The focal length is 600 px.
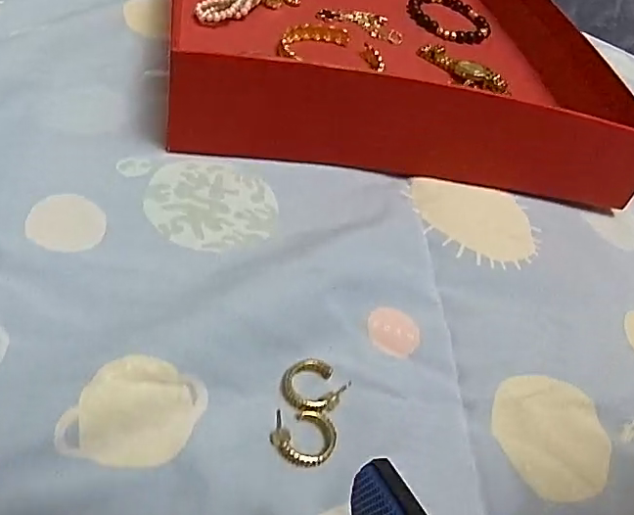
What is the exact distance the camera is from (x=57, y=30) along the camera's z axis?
291mm

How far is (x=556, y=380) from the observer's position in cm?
21.7

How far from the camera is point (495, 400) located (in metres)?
0.203

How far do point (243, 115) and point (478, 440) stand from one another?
0.147 meters

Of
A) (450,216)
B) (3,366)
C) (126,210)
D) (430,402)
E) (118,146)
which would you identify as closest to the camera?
(3,366)

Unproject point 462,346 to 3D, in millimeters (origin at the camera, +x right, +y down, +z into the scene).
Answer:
(54, 30, 215)

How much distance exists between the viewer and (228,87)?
0.224m

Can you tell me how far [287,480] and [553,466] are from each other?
0.316 ft

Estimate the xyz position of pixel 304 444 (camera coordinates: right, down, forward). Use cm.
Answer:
(-0.2, 5.4, 17.3)

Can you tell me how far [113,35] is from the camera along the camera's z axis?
0.975 feet

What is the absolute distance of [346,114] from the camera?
240 mm

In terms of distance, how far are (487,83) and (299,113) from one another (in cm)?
15.4

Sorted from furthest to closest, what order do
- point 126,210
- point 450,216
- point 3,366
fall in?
point 450,216 → point 126,210 → point 3,366

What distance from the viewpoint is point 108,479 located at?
0.148 meters

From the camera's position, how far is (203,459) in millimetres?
160

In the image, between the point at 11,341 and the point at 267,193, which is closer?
the point at 11,341

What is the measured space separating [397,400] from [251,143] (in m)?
0.118

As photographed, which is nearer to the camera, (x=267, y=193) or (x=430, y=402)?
(x=430, y=402)

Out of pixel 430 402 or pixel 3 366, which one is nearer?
pixel 3 366

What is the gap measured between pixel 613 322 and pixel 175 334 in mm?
191

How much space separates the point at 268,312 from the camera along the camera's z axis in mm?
201

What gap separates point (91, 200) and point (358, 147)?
111mm

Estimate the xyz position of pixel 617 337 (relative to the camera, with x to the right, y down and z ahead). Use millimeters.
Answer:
(136, 30, 244)
